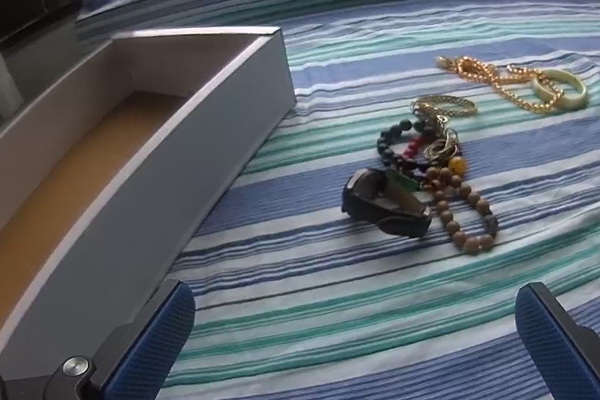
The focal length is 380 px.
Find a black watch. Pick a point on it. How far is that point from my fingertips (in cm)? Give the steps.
Where the fingertips would meet: at (351, 275), depth ~ 13.1 cm
Black watch: at (364, 194), depth ~ 30.7 cm
Ahead = object depth - fingertip depth = 30.7 - 13.1 = 17.6 cm
Right of the fingertips ~ 1.0 cm
Down from the fingertips ~ -2.0 cm
Distance = sqrt(ahead**2 + right**2 + down**2) = sqrt(17.6**2 + 1.0**2 + (-2.0)**2) = 17.7 cm
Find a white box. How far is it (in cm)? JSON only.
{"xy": [106, 267], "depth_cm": 23.6}
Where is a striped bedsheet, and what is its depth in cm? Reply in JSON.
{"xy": [361, 362], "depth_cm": 24.0}
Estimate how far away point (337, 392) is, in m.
0.226
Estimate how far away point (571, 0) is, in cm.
67.0
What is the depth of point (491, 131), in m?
0.393
